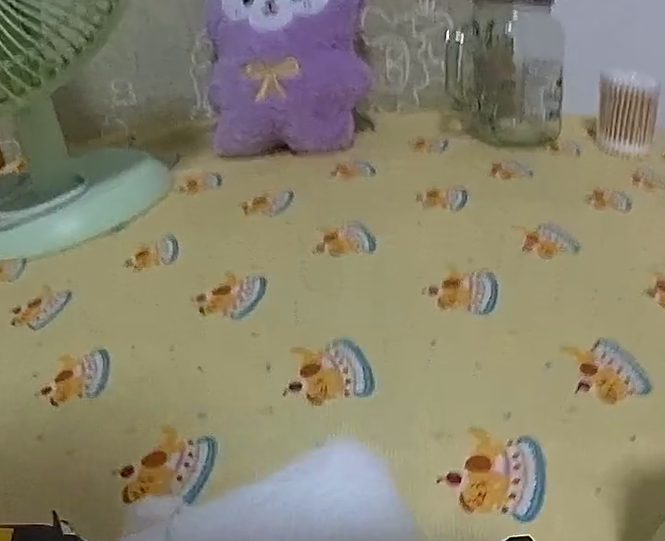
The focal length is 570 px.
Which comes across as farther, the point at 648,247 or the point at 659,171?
the point at 659,171

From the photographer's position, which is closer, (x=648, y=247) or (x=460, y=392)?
(x=460, y=392)

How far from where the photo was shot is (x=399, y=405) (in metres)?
0.212

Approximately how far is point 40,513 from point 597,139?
51.2cm

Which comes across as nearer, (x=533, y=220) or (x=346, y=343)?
(x=346, y=343)

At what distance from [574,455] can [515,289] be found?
0.109 meters

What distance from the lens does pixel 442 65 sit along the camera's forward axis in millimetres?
549

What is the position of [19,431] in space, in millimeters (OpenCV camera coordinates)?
(-135, 65, 213)

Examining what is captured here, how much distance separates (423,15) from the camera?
523mm

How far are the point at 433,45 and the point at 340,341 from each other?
0.401m

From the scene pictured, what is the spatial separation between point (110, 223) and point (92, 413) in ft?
0.652

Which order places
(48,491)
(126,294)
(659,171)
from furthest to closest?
(659,171), (126,294), (48,491)

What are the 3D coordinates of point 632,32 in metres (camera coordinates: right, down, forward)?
(0.316, -0.269, 0.516)

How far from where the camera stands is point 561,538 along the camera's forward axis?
0.154m

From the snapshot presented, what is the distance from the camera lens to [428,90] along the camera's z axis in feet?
1.839

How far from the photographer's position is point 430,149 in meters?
0.463

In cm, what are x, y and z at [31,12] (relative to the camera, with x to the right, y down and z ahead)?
(-16.7, -16.0, 27.6)

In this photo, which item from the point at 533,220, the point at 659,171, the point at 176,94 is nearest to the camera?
the point at 533,220

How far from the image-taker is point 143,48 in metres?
0.532

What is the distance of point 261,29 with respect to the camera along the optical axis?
1.433 feet

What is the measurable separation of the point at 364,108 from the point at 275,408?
16.49 inches

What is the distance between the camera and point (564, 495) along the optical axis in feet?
0.553

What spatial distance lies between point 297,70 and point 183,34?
0.165 m
